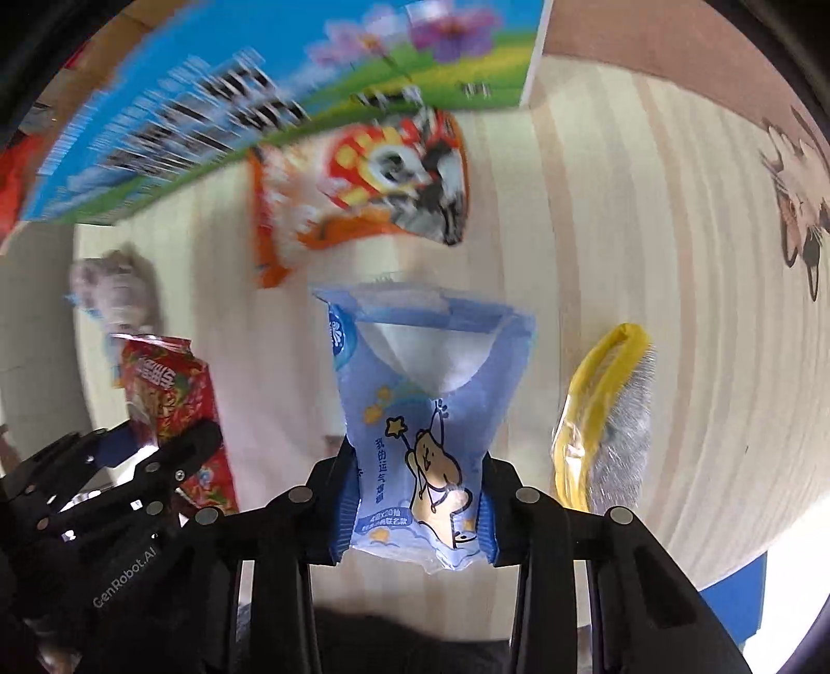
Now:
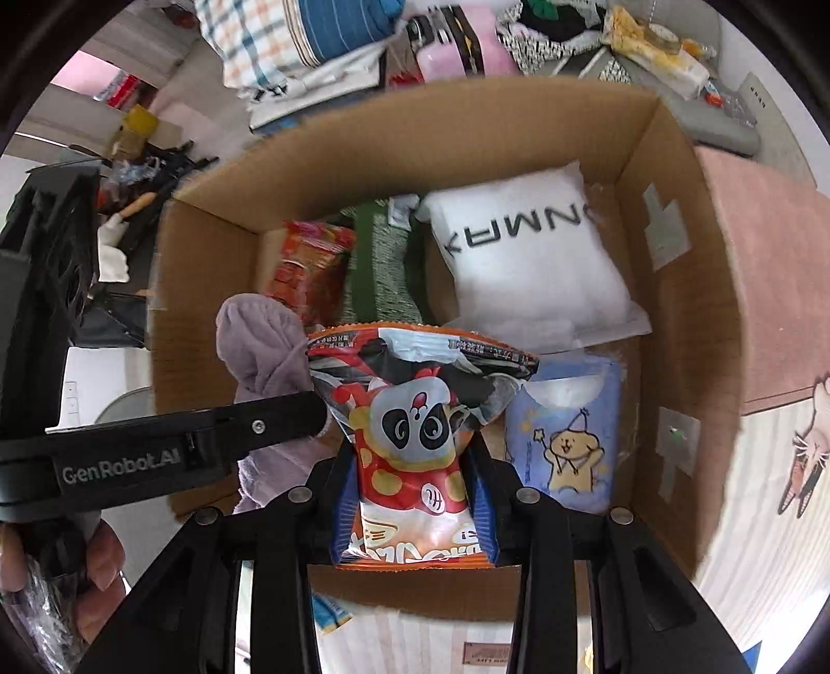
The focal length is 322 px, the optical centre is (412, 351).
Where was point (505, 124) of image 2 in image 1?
out of view
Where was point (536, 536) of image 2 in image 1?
on the gripper
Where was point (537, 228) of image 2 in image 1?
out of view
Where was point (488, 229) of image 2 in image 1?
out of view
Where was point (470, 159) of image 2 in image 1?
out of view
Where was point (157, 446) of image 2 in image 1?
on the gripper
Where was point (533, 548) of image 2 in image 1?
on the gripper
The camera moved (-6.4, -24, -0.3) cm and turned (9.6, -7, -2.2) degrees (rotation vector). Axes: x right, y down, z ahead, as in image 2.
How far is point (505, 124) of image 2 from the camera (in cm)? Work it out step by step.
Match in image 1: out of view, so can't triangulate
Estimated depth ≈ 14.3 cm
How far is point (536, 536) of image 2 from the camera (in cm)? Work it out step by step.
Match in image 1: it moves with the camera, so can't triangulate
Estimated depth ≈ 6.0 cm
